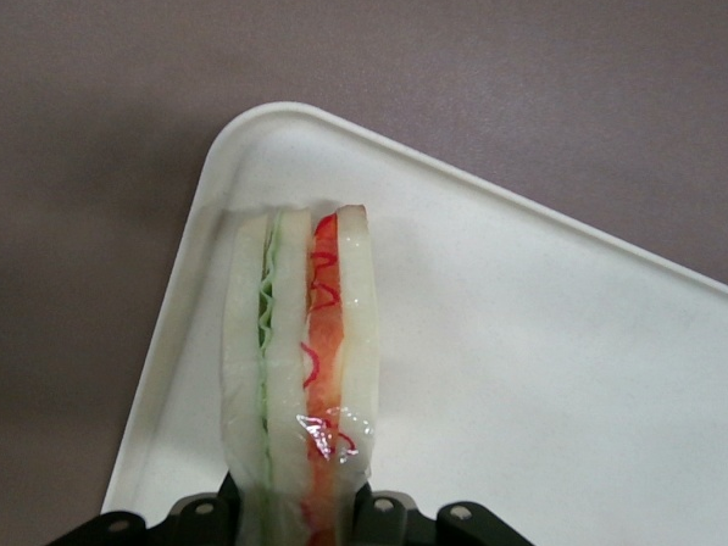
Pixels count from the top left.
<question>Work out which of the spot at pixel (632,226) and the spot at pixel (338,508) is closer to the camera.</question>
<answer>the spot at pixel (338,508)</answer>
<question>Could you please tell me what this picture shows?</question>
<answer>The picture shows a sandwich in clear wrapping between the black jaws of a gripper, over a shallow tray with a rounded corner that rests on a plain surface.</answer>
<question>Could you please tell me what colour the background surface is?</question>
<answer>The background surface is a brownish grey.</answer>
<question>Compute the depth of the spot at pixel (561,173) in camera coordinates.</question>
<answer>8.0 inches</answer>
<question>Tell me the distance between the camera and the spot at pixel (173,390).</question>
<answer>8.6 inches</answer>
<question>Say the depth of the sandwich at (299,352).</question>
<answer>5.3 inches</answer>
